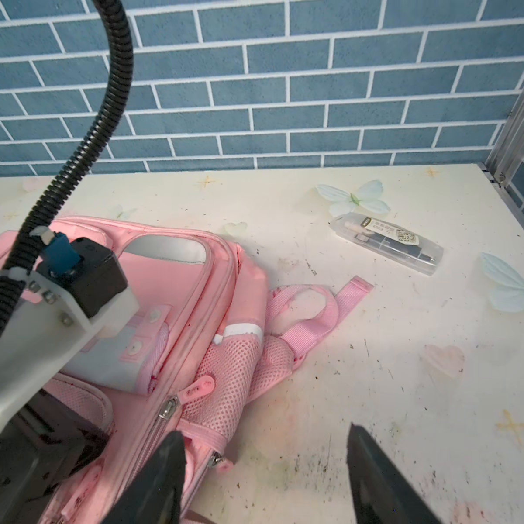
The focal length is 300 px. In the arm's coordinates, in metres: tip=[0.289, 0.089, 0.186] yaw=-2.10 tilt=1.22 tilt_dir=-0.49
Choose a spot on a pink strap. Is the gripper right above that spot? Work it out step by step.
Pink strap: at (308, 332)
Where the gripper would land: (282, 515)
Error right in the image ≈ 0.037 m
Error up in the image ≈ 0.147 m
Image right, in the arm's axes = (cos(yaw), sin(yaw)) = (cos(-2.10), sin(-2.10)) = (-0.505, -0.863)
Image up, in the arm's axes = (-sin(yaw), cos(yaw)) = (0.863, -0.505)
Move = error right · image right + error up · image up = 0.037 · (-0.505, -0.863) + 0.147 · (0.863, -0.505) = (0.108, -0.106) m
Goal = tip + move = (0.289, 0.089) + (0.108, -0.106) = (0.397, -0.017) m
Length of the move = √(0.108² + (-0.106)²) = 0.151 m
Lined up (within 0.02 m)? 0.151 ≥ 0.02, so no
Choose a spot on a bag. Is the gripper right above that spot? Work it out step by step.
Bag: at (191, 361)
Where the gripper would land: (282, 515)
Error right in the image ≈ -0.069 m
Error up in the image ≈ 0.094 m
Image right, in the arm's axes = (cos(yaw), sin(yaw)) = (cos(-2.10), sin(-2.10)) = (-0.505, -0.863)
Image up, in the arm's axes = (-sin(yaw), cos(yaw)) = (0.863, -0.505)
Move = error right · image right + error up · image up = -0.069 · (-0.505, -0.863) + 0.094 · (0.863, -0.505) = (0.116, 0.012) m
Goal = tip + move = (0.289, 0.089) + (0.116, 0.012) = (0.405, 0.101) m
Length of the move = √(0.116² + 0.012²) = 0.117 m
Lined up (within 0.02 m)? 0.117 ≥ 0.02, so no
